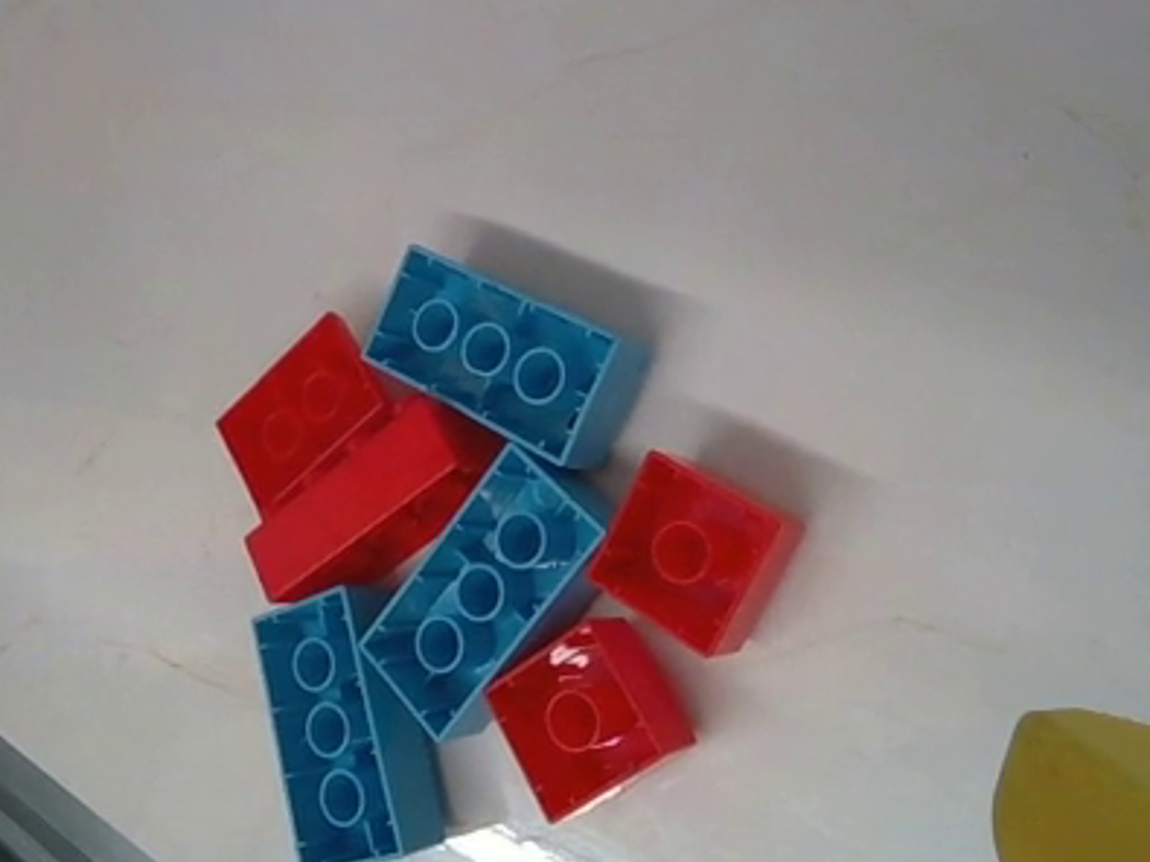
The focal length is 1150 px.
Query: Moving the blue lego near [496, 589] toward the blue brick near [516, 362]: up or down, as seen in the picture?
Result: Up
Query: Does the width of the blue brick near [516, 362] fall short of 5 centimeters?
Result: Yep
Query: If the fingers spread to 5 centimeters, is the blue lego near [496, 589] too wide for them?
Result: Nope
